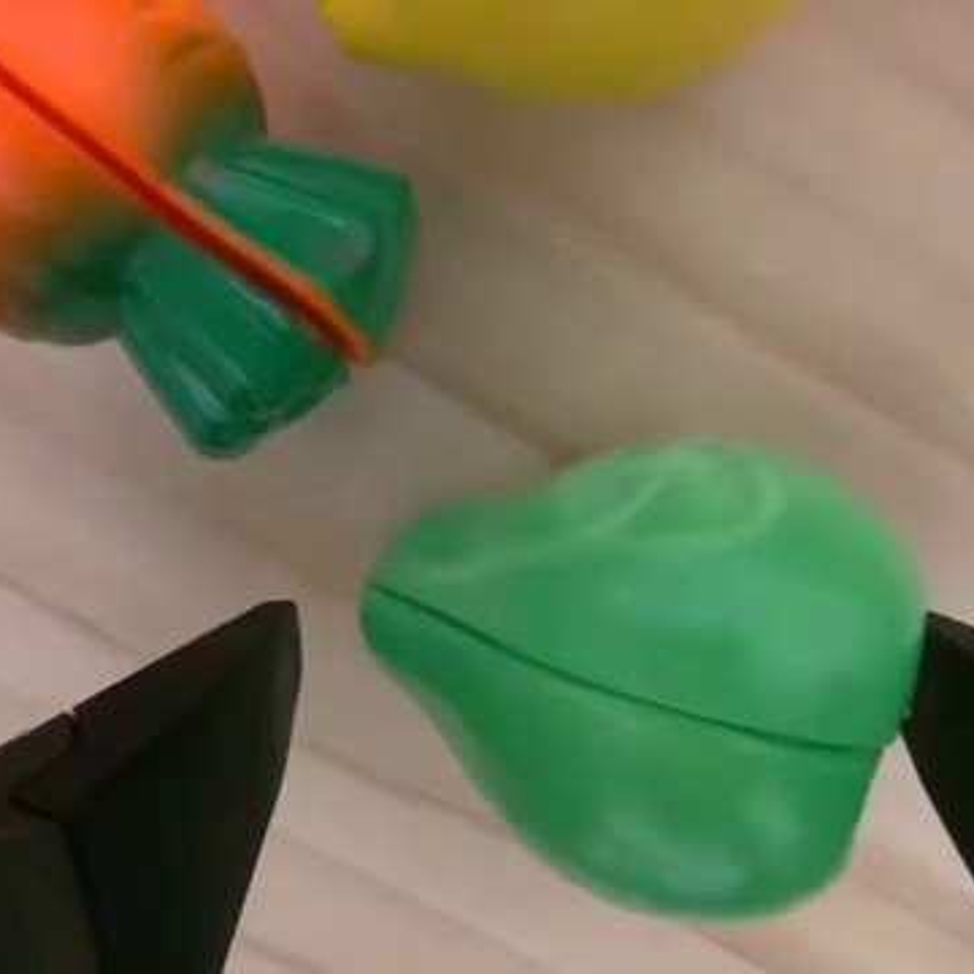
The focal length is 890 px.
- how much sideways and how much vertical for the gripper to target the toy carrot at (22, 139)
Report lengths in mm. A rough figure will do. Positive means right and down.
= [-50, -58]
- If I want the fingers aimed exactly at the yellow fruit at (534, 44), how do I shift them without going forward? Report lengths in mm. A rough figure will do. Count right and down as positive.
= [-8, -65]
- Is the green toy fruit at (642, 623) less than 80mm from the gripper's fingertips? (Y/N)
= Y
